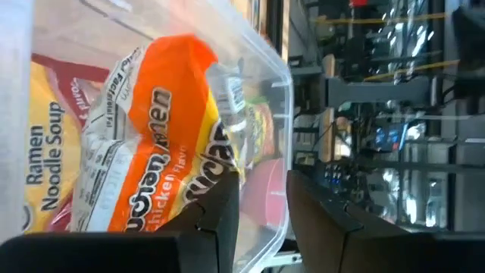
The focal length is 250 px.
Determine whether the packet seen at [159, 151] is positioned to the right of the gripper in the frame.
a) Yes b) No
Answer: b) No
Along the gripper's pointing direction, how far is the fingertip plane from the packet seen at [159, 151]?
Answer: 7 millimeters
